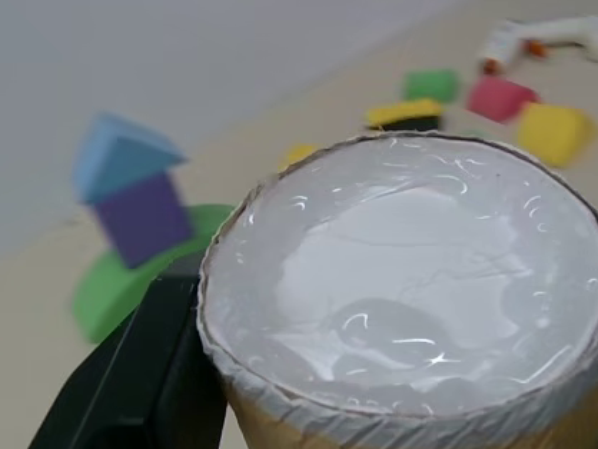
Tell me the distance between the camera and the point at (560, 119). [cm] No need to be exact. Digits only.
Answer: 42
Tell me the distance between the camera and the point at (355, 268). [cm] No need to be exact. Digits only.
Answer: 8
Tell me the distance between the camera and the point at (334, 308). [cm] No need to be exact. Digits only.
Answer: 7
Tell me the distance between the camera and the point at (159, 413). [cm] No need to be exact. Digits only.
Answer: 6
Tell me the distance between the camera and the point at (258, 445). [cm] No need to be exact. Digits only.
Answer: 7
